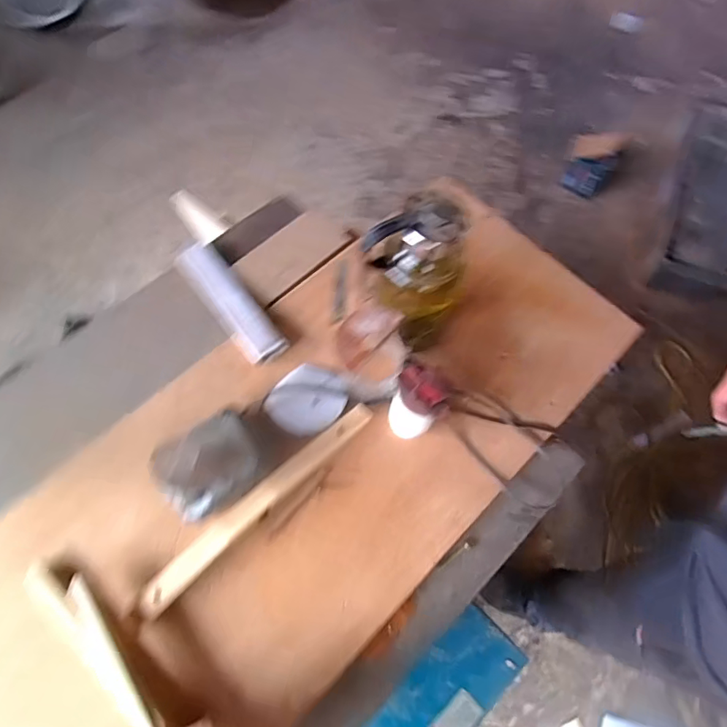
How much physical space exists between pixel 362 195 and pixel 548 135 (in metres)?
0.810

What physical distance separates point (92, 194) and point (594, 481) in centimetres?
194.0

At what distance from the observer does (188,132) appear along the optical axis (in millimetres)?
1866

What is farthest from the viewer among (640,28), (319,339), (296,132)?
(640,28)

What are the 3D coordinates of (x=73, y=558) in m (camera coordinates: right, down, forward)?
(-0.308, 0.207, 0.519)

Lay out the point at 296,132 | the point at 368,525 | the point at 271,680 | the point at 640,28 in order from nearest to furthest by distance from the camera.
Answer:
1. the point at 271,680
2. the point at 368,525
3. the point at 296,132
4. the point at 640,28

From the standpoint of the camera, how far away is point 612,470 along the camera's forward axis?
4.439 feet

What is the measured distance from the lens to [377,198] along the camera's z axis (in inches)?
70.68

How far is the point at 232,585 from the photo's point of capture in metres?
0.514

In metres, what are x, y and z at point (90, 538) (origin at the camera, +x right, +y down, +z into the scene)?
(-0.295, 0.189, 0.527)

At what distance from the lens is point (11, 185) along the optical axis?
5.666 feet

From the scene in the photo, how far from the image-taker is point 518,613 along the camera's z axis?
1.201m

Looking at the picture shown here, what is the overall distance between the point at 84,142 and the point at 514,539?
6.705 ft

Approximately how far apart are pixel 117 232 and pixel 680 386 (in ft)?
6.314

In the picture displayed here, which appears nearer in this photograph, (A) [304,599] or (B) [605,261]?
(A) [304,599]

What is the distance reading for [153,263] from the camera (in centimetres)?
166.4

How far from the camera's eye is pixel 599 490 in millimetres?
1334

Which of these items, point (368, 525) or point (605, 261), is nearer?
point (368, 525)

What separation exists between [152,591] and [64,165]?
1.842 meters

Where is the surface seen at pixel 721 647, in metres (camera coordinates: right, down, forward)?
(0.344, 0.273, 0.469)

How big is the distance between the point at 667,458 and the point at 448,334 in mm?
1056

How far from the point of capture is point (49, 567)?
0.508 m

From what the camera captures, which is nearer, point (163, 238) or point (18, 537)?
point (18, 537)
